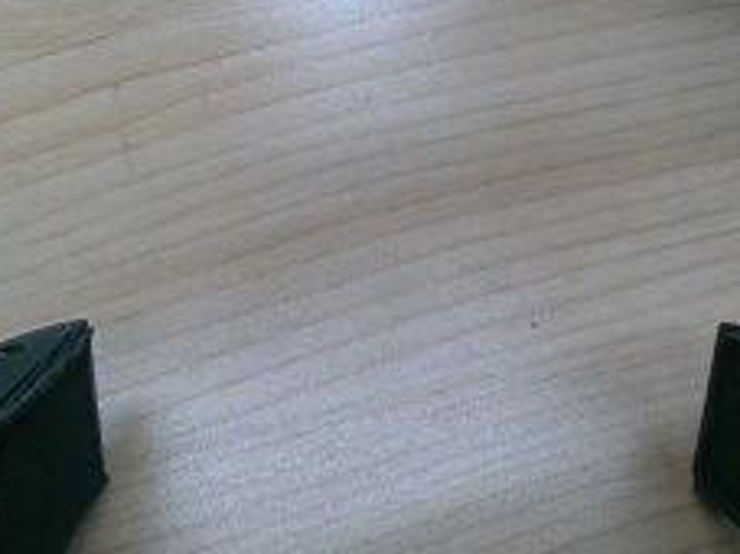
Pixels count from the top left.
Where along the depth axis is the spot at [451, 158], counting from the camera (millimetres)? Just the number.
129
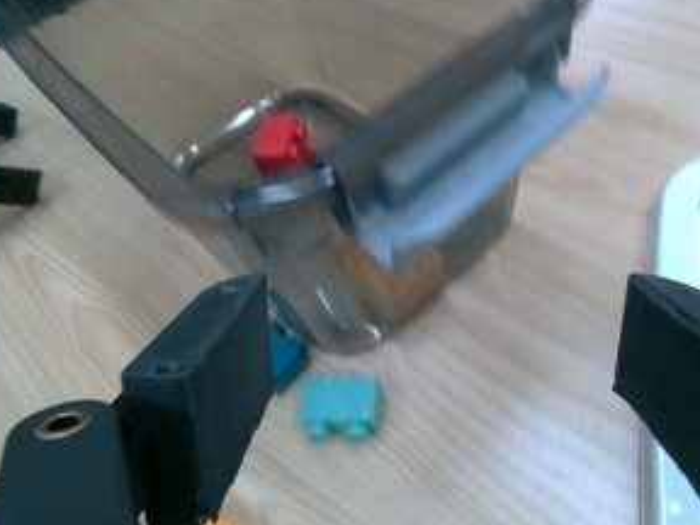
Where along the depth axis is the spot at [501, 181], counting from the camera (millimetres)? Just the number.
138
